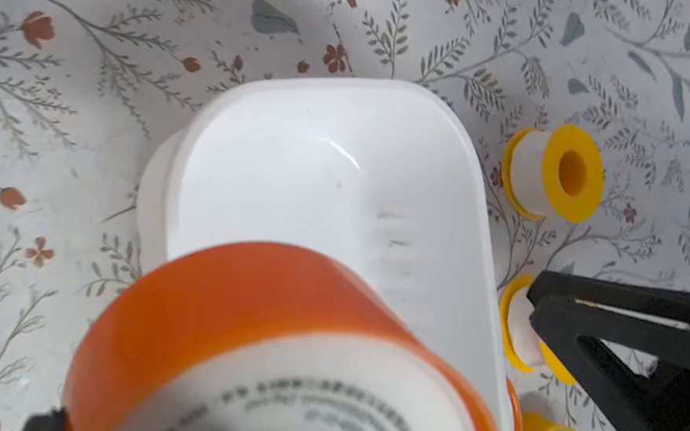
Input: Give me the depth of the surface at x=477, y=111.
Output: 389mm
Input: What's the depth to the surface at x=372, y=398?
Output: 83mm
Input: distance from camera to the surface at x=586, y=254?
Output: 458mm
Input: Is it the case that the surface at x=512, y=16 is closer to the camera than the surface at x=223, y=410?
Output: nope
